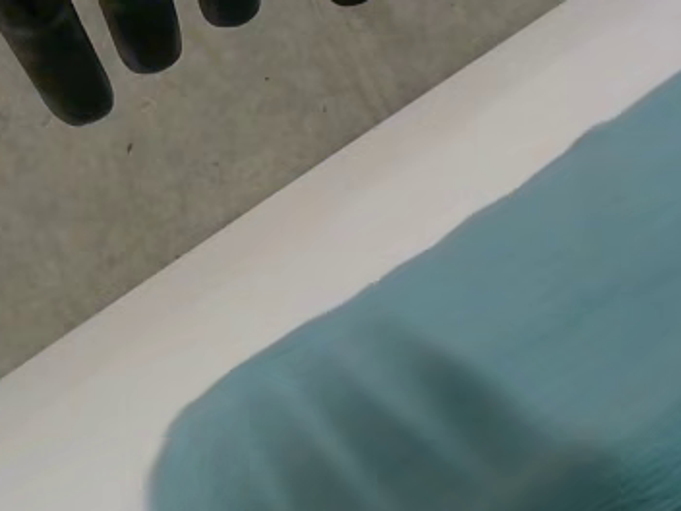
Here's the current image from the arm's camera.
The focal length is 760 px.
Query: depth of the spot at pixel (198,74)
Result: 0.650 metres
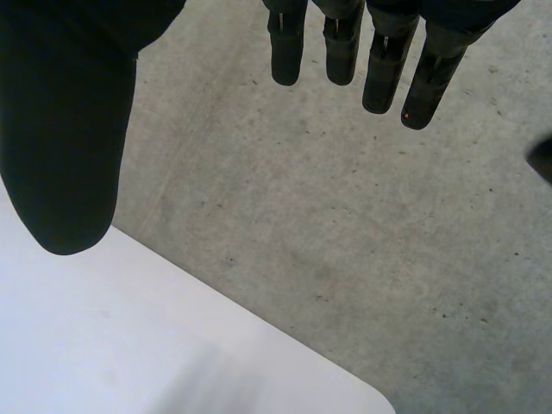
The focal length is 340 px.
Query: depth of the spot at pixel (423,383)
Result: 0.697 metres
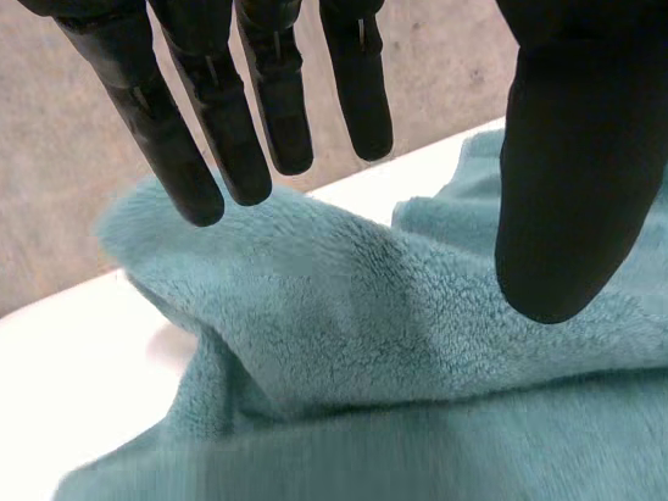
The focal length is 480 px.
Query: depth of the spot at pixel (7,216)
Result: 0.628 metres
